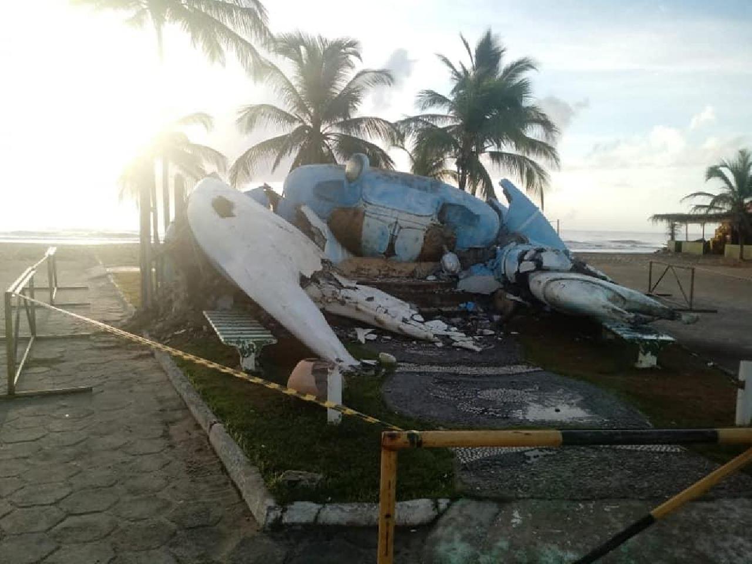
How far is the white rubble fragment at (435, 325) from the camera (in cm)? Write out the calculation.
Opposite edges: (425, 325), (448, 325)
Real size ≈ 36.0 cm
Size in the image = 448 - 425 = 23 px
Focal length ≈ 570 px
Distance = focal length · real size / size in the image = 570 · 36.0 / 23 = 892.2 cm
